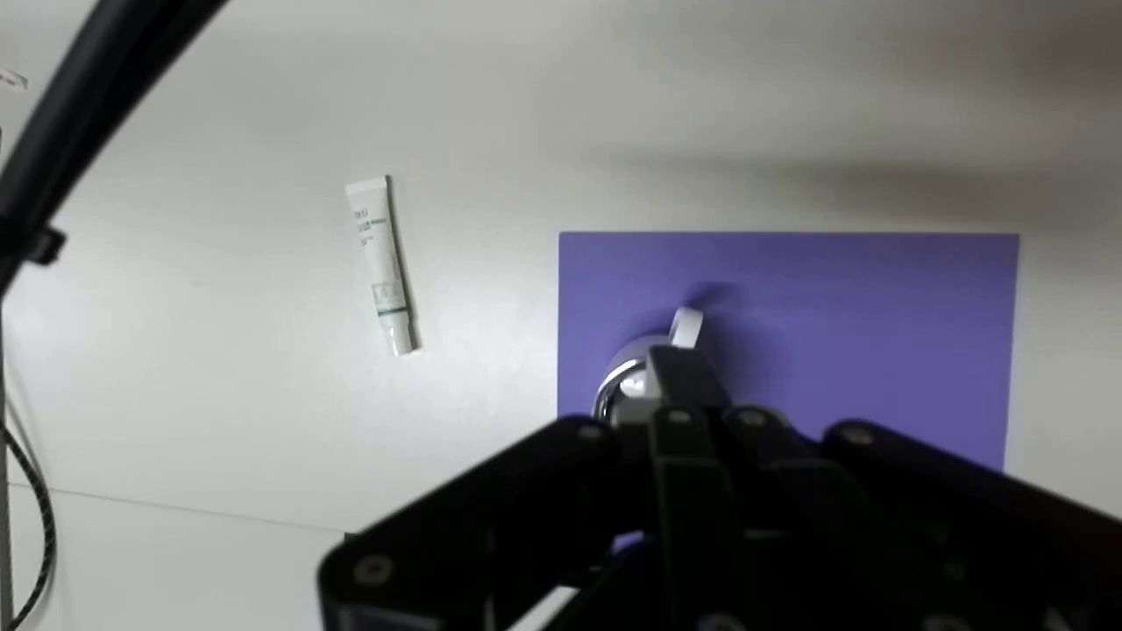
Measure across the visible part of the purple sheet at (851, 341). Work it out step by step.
True span ~ 32.8 cm
Edge pixels: (558, 322), (1009, 352)
Span in the image = sqrt((1009 - 558)**2 + (352 - 322)**2) = 452 px
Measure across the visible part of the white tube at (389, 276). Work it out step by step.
True span ~ 14.0 cm
Edge pixels: (365, 181), (409, 352)
Span in the image = sqrt((409 - 365)**2 + (352 - 181)**2) = 177 px
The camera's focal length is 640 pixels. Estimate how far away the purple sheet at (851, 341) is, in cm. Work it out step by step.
Distance = focal length * true span / span in the image = 640 * 32.8 / 452 = 46.4 cm
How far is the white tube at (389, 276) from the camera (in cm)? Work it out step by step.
Distance = focal length * true span / span in the image = 640 * 14.0 / 177 = 50.6 cm
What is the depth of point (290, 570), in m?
0.568
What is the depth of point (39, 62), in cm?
53.8
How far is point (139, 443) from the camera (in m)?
0.572
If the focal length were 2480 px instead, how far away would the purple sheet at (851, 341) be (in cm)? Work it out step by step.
Distance = focal length * true span / span in the image = 2480 * 32.8 / 452 = 180.0 cm
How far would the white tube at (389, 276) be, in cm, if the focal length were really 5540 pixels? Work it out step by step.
Distance = focal length * true span / span in the image = 5540 * 14.0 / 177 = 438.2 cm
